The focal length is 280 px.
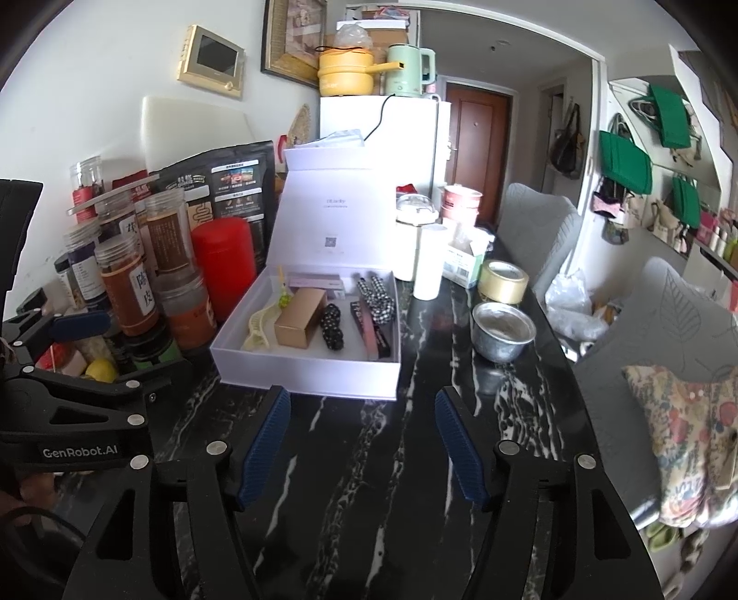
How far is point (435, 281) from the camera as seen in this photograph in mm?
493

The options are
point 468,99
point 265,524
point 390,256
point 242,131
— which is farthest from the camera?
point 468,99

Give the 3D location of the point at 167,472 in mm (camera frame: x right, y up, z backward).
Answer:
(-60, -48, -62)

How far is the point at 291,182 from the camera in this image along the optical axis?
1.707 ft

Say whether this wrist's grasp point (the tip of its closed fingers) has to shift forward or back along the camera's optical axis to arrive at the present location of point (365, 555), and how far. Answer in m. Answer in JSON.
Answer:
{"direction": "forward", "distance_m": 0.048}

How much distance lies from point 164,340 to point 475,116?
4086 millimetres

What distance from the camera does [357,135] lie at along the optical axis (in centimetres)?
59.7

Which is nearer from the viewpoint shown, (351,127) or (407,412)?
(407,412)

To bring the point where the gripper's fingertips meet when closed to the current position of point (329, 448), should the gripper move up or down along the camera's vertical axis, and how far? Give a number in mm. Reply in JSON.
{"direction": "down", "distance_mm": 100}

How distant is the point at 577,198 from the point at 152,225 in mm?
2218

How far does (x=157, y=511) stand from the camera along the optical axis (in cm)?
4.8

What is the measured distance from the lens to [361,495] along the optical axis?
0.741 ft

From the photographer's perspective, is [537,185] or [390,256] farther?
[537,185]

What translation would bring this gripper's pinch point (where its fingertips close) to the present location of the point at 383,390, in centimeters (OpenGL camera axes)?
(2.2, -4.9, -18.6)

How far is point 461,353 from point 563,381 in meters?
0.171

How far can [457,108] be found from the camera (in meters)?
2.871

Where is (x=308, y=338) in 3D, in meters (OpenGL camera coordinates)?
(-0.074, -0.031, -0.384)

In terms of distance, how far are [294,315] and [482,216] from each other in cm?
395.8

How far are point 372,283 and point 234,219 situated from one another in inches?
9.53

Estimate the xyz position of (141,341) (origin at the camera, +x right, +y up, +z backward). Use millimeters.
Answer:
(-269, -32, -269)

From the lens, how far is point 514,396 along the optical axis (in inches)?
12.71

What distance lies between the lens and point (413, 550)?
0.591ft

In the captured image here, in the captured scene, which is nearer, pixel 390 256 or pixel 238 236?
pixel 238 236

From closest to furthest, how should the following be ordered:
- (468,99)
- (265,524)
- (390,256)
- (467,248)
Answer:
1. (265,524)
2. (390,256)
3. (467,248)
4. (468,99)

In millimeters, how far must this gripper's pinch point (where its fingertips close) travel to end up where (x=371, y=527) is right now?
166

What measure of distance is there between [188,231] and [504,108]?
161.41 inches

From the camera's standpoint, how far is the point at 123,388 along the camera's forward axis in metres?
0.087
